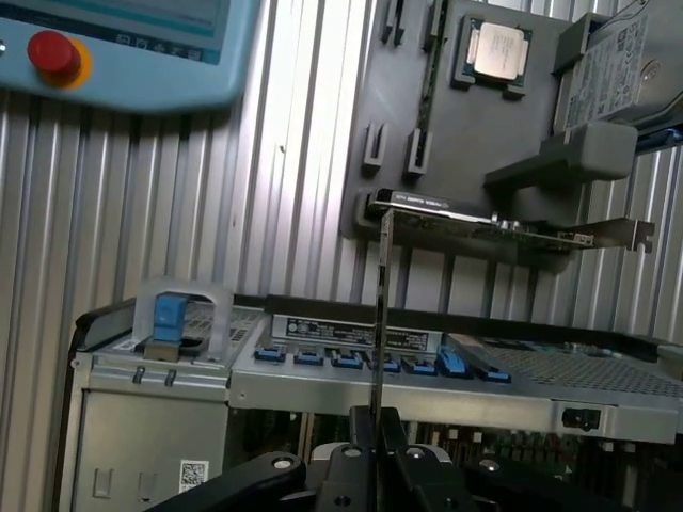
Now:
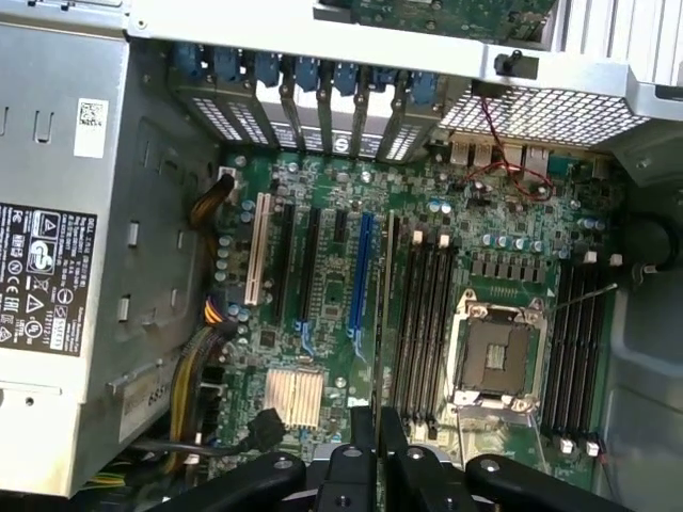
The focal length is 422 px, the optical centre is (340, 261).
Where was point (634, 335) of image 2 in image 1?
out of view
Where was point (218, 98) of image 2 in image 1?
hidden
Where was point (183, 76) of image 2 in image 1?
hidden
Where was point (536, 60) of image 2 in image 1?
[594, 412]
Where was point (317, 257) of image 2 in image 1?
hidden
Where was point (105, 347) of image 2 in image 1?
out of view
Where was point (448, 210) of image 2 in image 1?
hidden
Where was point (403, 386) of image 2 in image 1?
out of view
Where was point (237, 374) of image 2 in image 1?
out of view
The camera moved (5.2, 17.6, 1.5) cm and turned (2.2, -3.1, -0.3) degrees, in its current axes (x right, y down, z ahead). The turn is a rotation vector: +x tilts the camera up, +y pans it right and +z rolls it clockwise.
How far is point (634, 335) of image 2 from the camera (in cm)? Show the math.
In image 1: out of view, so can't triangulate
Depth by eye ≈ 31.9 cm
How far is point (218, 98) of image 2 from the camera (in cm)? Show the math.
In image 1: hidden, so can't triangulate
Depth by eye ≈ 23.6 cm
